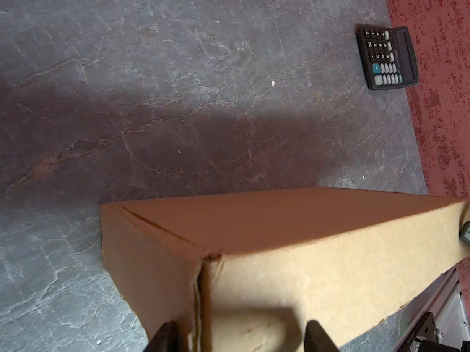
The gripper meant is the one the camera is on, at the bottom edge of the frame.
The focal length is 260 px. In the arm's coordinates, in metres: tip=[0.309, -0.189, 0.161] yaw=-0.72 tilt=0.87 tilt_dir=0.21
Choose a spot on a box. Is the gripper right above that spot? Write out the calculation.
Box: pixel (293, 262)
Spot straight below the gripper: (239, 338)
Gap right in the image ≈ 0.014 m
Gap up in the image ≈ 0.025 m
Image right, in the arm's axes = (cos(yaw), sin(yaw)) = (cos(-0.72), sin(-0.72)) = (0.752, -0.659)
Image up, in the arm's axes = (-sin(yaw), cos(yaw)) = (0.659, 0.752)
Move = gap right · image right + gap up · image up = 0.014 · (0.752, -0.659) + 0.025 · (0.659, 0.752) = (0.027, 0.010) m
New position = tip + move = (0.309, -0.189) + (0.027, 0.010) = (0.336, -0.179) m
Distance to move = √(0.027² + 0.010²) = 0.029 m
Lined up (within 0.02 m)? 0.029 ≥ 0.02, so no
